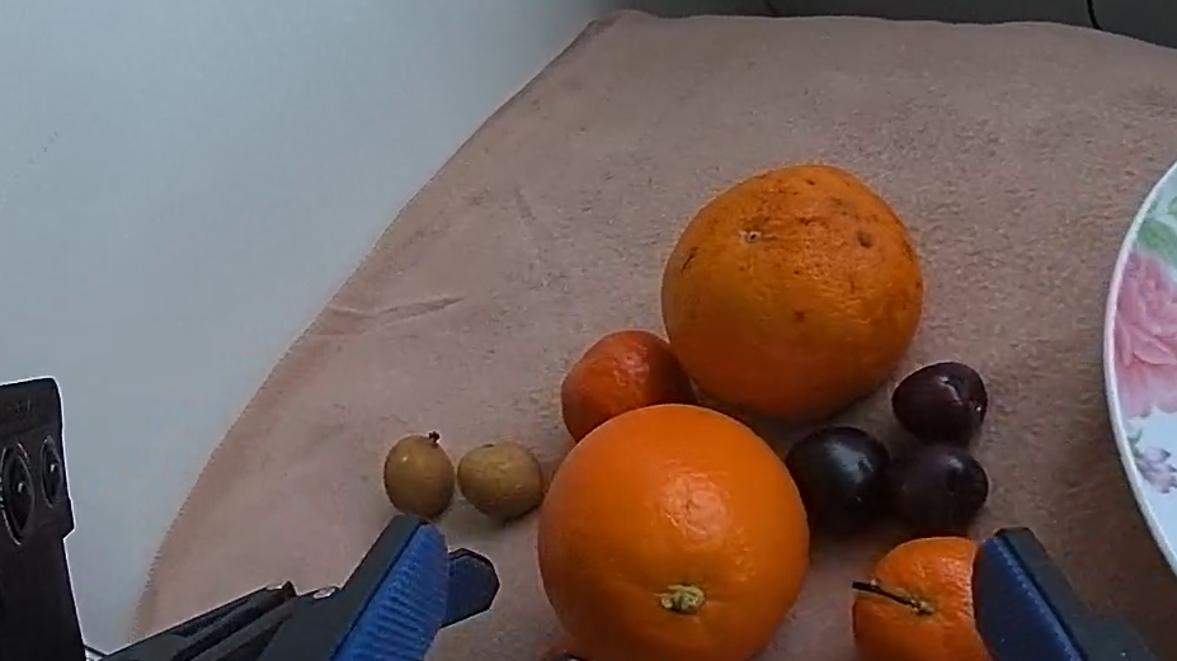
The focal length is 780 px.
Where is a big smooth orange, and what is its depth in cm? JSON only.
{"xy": [673, 539], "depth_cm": 15.2}
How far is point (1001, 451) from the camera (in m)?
0.190
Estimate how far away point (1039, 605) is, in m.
0.087
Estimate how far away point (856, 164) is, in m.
0.279
